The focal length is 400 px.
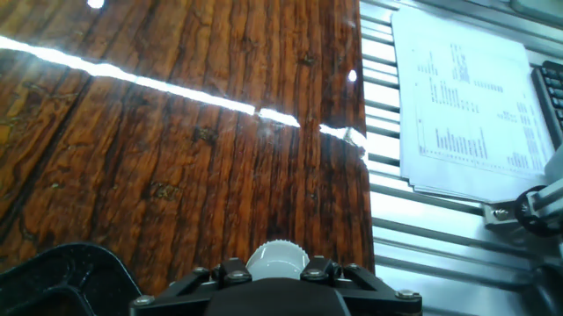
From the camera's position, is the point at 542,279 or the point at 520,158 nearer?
the point at 542,279

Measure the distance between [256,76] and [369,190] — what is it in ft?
0.61

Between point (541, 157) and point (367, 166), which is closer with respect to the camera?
point (367, 166)

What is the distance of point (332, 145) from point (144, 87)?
21.5 cm

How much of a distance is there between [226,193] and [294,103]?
0.14m

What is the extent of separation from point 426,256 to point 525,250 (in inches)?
4.84

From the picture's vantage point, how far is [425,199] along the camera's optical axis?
0.44 m

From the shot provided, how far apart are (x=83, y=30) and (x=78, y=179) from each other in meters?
0.19

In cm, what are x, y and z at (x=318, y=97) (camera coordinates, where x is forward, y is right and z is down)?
(47.9, 4.1, -6.8)

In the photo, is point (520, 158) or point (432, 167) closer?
point (432, 167)

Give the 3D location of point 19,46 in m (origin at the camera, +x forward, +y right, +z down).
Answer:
(0.418, -0.278, -0.113)

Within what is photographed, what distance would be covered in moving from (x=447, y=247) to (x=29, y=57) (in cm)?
47.7

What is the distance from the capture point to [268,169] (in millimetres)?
412

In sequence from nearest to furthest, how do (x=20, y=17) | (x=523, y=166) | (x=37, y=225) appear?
(x=37, y=225)
(x=20, y=17)
(x=523, y=166)

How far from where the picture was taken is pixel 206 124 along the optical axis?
0.42 m

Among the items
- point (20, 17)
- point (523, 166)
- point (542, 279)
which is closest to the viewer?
point (542, 279)

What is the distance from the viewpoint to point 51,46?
427mm

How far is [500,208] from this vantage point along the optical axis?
17.48 inches

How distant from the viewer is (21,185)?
0.35 m

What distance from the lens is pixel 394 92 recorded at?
0.52 meters

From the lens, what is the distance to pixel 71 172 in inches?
14.34

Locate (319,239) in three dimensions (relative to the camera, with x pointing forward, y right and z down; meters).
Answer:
(0.385, 0.034, 0.082)

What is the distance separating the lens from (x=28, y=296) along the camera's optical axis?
29.4 centimetres
